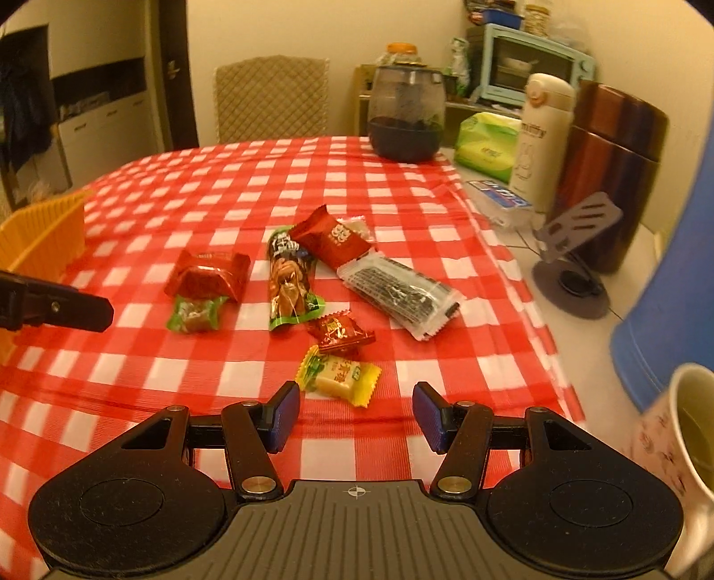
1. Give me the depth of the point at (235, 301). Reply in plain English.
Judging by eye, the point at (235, 301) is 9.5in from the camera.
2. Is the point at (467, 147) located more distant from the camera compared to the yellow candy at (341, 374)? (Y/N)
Y
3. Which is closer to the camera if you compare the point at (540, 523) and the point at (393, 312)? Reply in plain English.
Comparing the point at (540, 523) and the point at (393, 312), the smaller distance from the camera belongs to the point at (540, 523).
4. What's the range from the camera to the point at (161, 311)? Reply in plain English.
The photo places the point at (161, 311) at a depth of 9.4in.
